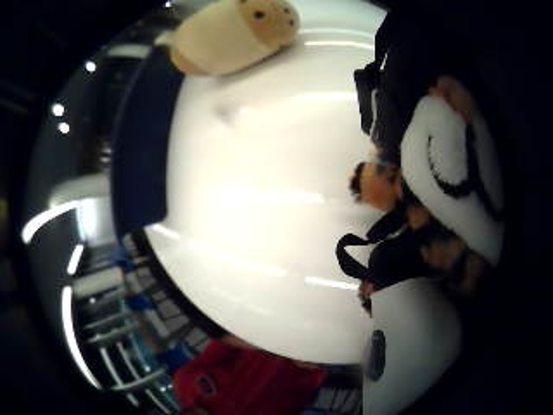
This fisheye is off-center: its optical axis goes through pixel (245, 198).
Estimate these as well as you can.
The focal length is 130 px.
(1) From this vantage point, how far off is pixel (168, 222)? (Unit: centimeters)
Solution: Around 21.1 cm
(2) How much deeper does pixel (235, 294) sit in the image than pixel (254, 102)? (Unit: centimeters)
Solution: Around 3.3 cm
(3) How far is pixel (168, 222) located from pixel (171, 108)? (Unit: centimeters)
Solution: Around 20.0 cm
